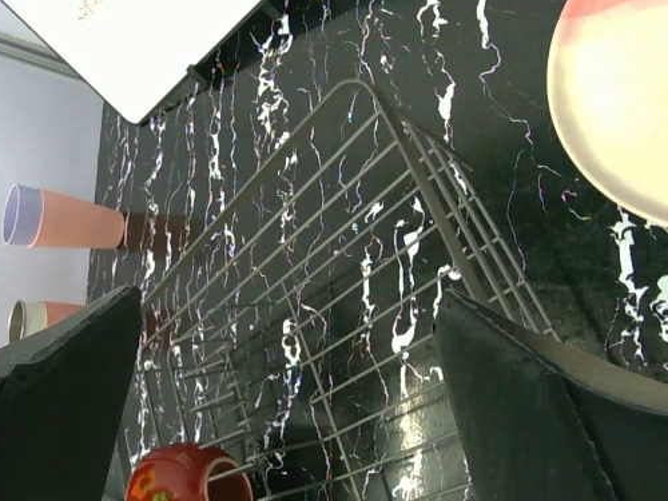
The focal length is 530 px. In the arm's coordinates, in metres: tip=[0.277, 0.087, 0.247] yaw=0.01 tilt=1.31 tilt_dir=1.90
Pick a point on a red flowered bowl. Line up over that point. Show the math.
Red flowered bowl: at (183, 500)
Going straight down, the gripper lands at: (597, 337)
Error right in the image ≈ -0.288 m
Error up in the image ≈ -0.112 m
Image right, in the arm's axes = (cos(yaw), sin(yaw)) = (cos(0.01), sin(0.01)) = (1.000, 0.010)
Image up, in the arm's axes = (-sin(yaw), cos(yaw)) = (-0.010, 1.000)
Move = error right * image right + error up * image up = -0.288 * (1.000, 0.010) + (-0.112) * (-0.010, 1.000) = (-0.287, -0.115) m
New position = tip + move = (0.277, 0.087) + (-0.287, -0.115) = (-0.010, -0.028) m
Distance to move = sqrt((-0.287)^2 + (-0.115)^2) = 0.309 m
Lined up to begin with (within 0.02 m)? 0.309 >= 0.02, so no
